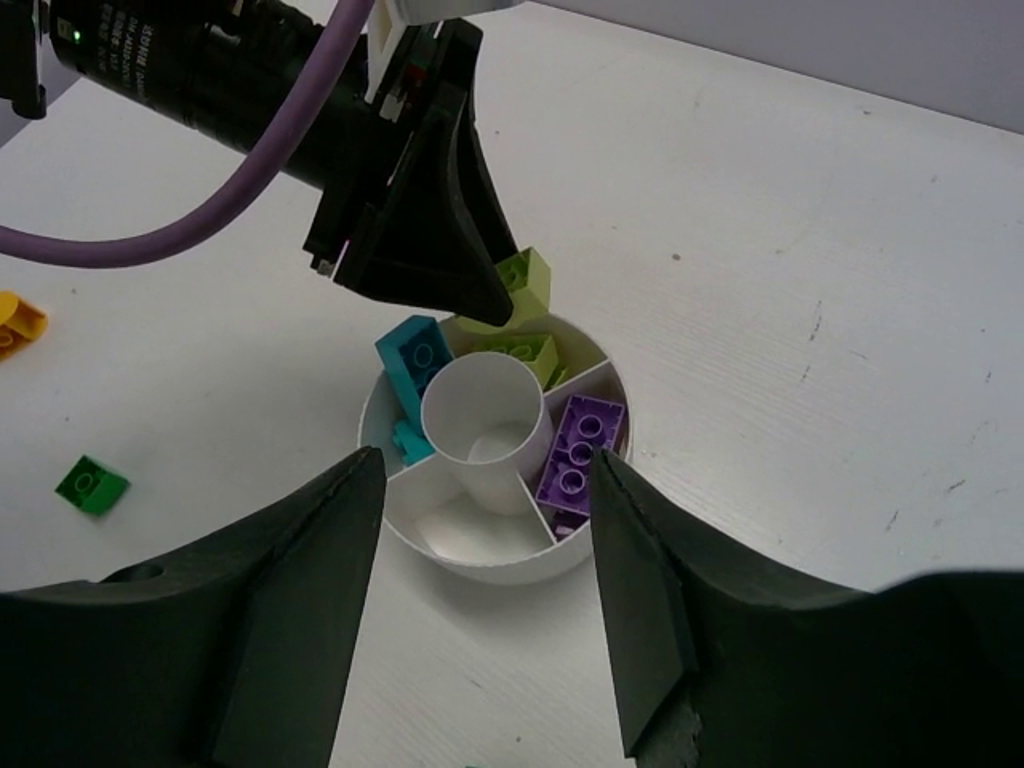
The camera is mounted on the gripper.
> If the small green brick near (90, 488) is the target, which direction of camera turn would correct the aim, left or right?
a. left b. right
a
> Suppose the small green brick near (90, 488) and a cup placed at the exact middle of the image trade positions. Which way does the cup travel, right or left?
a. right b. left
b
